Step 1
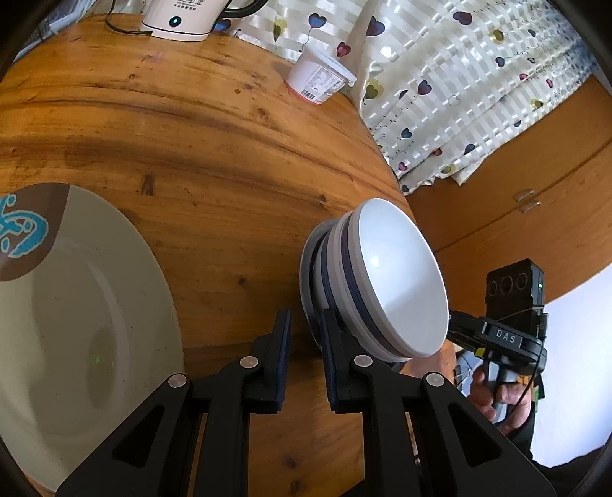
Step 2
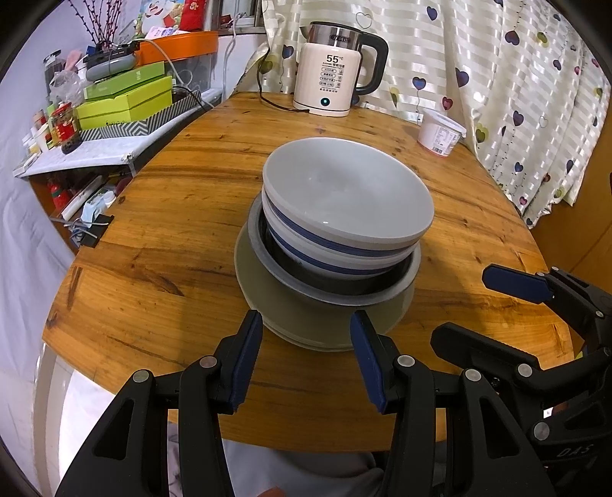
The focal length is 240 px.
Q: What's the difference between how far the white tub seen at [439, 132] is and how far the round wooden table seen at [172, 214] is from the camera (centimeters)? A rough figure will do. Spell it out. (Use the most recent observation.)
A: seventeen centimetres
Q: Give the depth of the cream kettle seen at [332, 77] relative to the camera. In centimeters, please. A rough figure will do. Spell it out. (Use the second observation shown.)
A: forty centimetres
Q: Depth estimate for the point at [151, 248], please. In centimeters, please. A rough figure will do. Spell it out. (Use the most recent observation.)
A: twenty centimetres
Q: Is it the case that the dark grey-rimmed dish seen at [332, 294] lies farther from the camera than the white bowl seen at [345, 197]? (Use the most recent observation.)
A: no
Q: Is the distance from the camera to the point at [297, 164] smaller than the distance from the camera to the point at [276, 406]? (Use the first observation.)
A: no
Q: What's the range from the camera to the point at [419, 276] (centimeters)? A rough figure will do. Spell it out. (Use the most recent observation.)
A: twenty-three centimetres
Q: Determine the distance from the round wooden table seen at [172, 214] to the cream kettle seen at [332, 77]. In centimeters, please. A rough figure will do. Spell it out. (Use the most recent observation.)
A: forty-four centimetres
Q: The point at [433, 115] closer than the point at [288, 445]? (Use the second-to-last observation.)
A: no
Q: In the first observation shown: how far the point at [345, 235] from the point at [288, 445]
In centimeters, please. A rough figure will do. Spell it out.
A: fourteen centimetres
